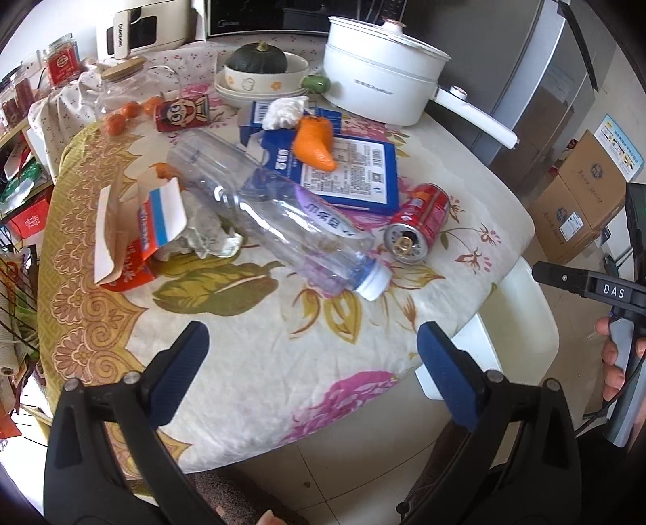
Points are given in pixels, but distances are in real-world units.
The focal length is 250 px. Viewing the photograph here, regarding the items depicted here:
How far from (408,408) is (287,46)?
0.848 metres

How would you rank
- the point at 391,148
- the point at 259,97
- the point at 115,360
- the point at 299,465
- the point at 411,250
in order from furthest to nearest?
the point at 299,465 → the point at 259,97 → the point at 391,148 → the point at 411,250 → the point at 115,360

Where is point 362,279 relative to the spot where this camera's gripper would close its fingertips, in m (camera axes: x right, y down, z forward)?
(0.038, -0.016, 0.056)

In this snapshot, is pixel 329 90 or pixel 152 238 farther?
pixel 329 90

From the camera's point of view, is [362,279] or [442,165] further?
[442,165]

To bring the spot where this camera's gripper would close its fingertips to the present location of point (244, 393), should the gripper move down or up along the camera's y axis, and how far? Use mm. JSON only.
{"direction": "down", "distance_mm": 71}

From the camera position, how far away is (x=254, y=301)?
0.204 metres

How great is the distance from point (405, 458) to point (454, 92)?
2.483 ft

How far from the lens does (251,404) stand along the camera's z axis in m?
0.158

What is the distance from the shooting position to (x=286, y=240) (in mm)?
183

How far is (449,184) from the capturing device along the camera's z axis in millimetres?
340

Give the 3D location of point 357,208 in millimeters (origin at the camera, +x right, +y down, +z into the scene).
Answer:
(49, -50, 263)

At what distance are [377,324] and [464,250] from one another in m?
0.161

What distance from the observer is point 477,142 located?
505mm

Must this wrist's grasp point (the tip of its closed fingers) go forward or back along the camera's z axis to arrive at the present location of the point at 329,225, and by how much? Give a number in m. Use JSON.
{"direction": "forward", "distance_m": 0.050}

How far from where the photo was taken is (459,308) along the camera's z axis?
0.738 ft

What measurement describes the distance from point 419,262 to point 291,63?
0.417 metres

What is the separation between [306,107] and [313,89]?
14.5 centimetres

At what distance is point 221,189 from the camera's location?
7.36 inches

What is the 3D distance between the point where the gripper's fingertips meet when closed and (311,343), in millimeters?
72

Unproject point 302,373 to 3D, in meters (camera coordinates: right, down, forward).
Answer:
(-0.008, 0.092, 0.177)

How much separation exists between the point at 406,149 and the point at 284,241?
31.1 centimetres

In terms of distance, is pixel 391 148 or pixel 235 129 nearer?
pixel 391 148

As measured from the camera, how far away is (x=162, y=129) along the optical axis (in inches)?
11.63

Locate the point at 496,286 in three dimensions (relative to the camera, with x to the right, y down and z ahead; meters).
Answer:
(0.233, 0.040, 0.250)

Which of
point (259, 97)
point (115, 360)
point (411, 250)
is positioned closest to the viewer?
point (115, 360)

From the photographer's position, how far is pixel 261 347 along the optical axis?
0.603 ft
